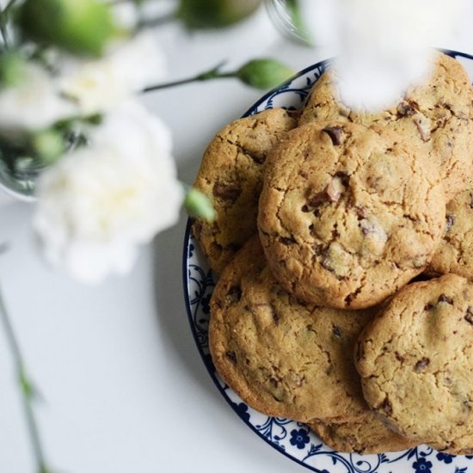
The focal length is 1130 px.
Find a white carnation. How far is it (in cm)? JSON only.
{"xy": [109, 197], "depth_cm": 34.9}
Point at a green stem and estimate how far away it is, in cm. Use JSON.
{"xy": [194, 78], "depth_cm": 40.6}
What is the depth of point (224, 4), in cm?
33.9
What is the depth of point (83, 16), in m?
0.32
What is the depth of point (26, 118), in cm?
34.7
